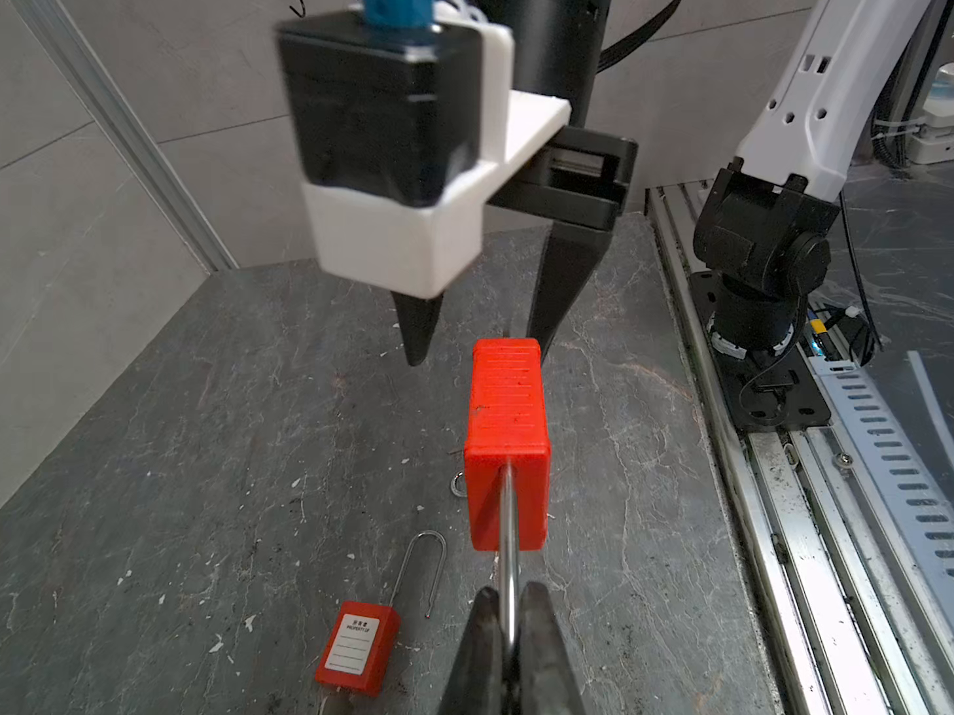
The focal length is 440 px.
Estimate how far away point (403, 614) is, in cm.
31.1
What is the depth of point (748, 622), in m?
0.271
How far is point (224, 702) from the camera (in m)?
0.294
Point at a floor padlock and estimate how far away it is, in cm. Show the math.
Location: (363, 635)
Edges: (339, 611), (393, 646)
Apparent size = √((393 − 339)² + (646 − 611)²) = 64 px
Real size ≈ 4.3 cm
Distance = focal length × real size / apparent size = 440 × 4.3 / 64 = 29.6 cm
